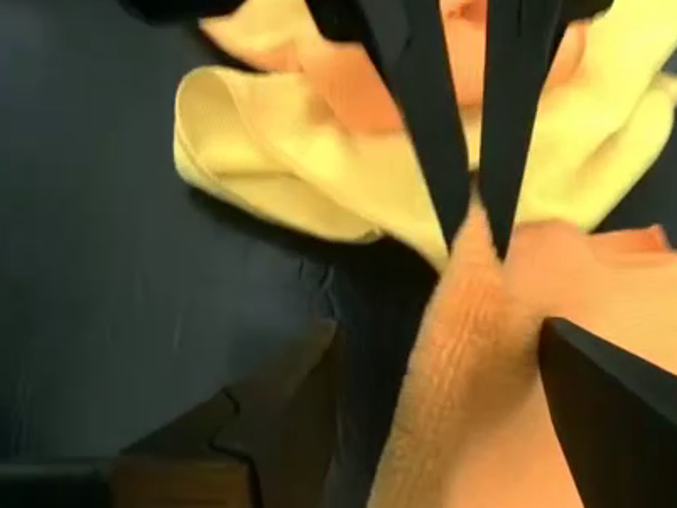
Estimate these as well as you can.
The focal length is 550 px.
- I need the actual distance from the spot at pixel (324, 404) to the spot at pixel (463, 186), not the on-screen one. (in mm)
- 45 mm
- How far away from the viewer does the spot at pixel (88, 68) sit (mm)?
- 309 mm
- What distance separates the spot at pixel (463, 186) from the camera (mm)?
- 97 mm
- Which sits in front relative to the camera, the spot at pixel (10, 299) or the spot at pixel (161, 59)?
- The spot at pixel (10, 299)
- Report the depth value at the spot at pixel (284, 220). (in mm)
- 233 mm
